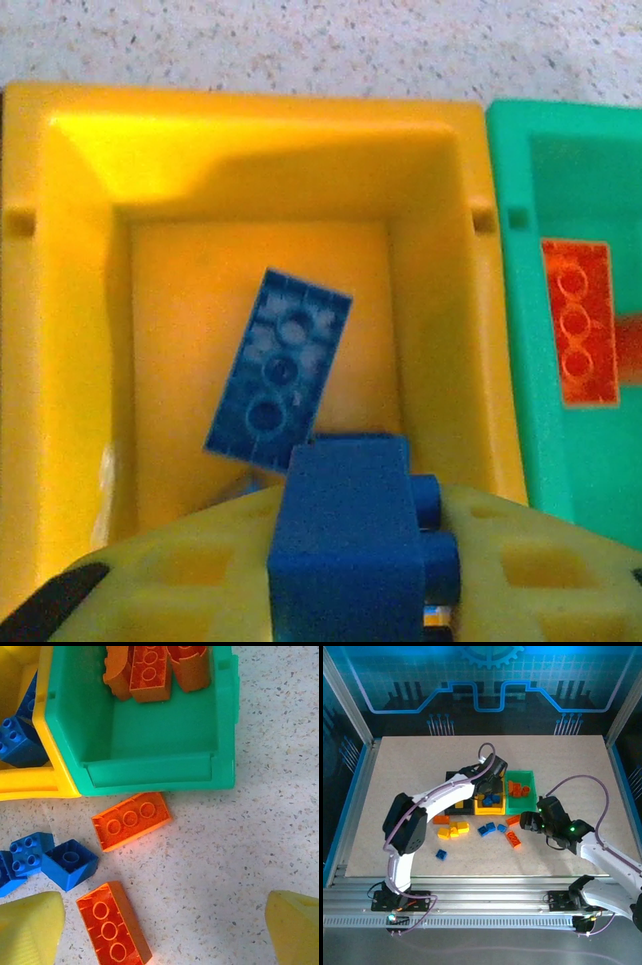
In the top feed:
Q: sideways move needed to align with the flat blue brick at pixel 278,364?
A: 3.0 cm left
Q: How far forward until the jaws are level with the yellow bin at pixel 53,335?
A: 3.5 cm
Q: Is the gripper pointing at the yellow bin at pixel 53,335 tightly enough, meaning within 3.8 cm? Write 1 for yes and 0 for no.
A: 0
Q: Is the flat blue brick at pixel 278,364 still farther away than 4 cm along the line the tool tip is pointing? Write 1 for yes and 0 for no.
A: 1
